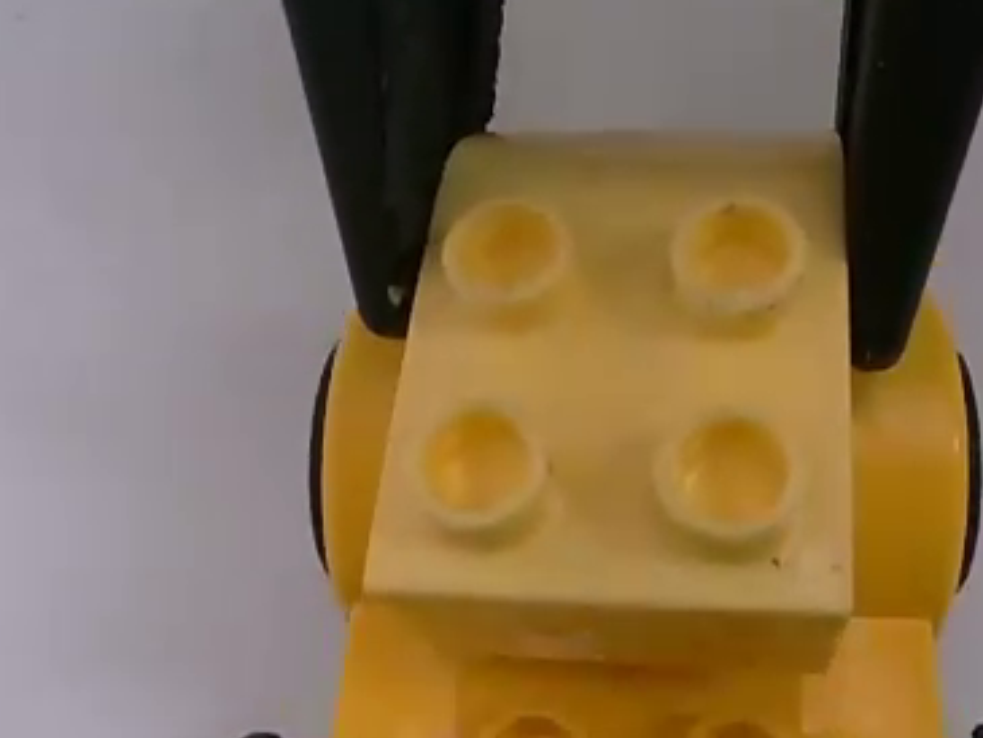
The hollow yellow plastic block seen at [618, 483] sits 7.6 cm from the camera.
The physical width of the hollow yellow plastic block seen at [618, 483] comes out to 3.4 cm.
